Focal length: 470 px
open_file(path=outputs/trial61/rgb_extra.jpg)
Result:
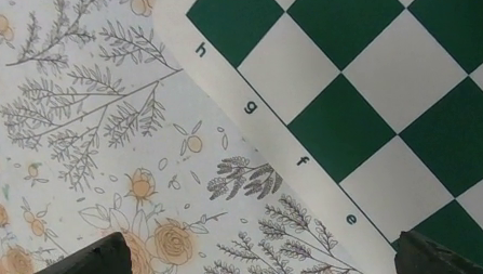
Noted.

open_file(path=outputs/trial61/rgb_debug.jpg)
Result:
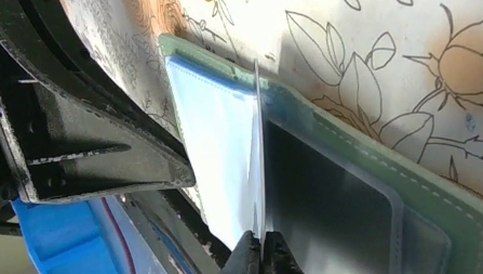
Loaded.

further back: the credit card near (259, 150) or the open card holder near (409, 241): The credit card.
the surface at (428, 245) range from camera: 4.2 inches.
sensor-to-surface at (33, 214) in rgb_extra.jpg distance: 12.9 inches.
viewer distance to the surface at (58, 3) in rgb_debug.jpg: 9.5 inches.
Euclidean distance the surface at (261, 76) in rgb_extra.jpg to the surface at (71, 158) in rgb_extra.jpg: 5.6 inches.
